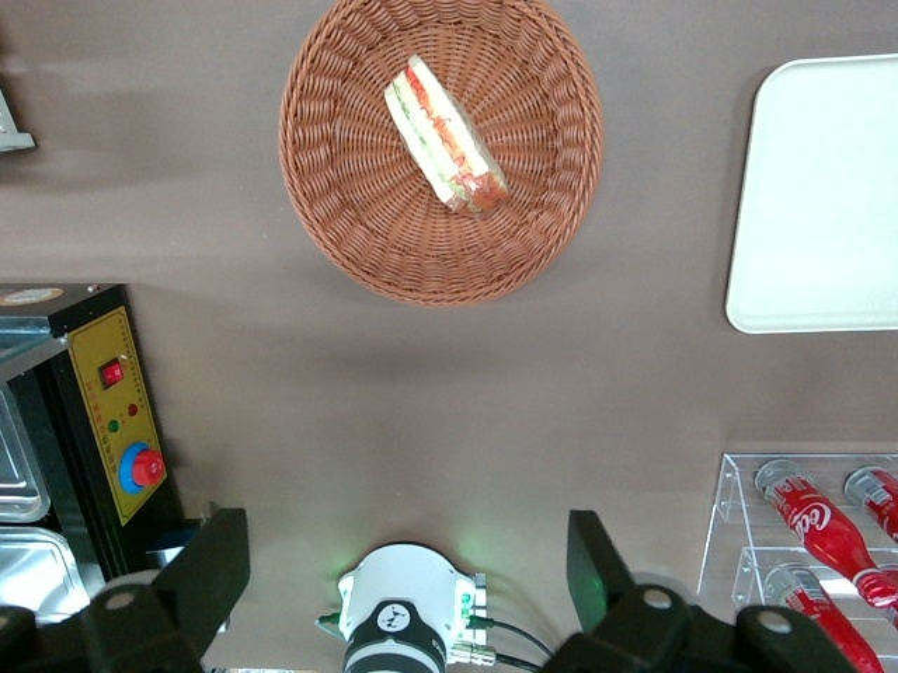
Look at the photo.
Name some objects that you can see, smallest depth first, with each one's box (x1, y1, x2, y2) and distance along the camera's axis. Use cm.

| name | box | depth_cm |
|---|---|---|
| wrapped sandwich | [384, 55, 509, 213] | 42.9 |
| brown wicker basket | [279, 0, 602, 306] | 50.0 |
| white tray | [727, 55, 898, 334] | 55.9 |
| black and yellow oven | [0, 283, 184, 623] | 57.2 |
| red soda bottle | [755, 460, 898, 609] | 57.6 |
| red soda bottle | [763, 564, 884, 673] | 60.7 |

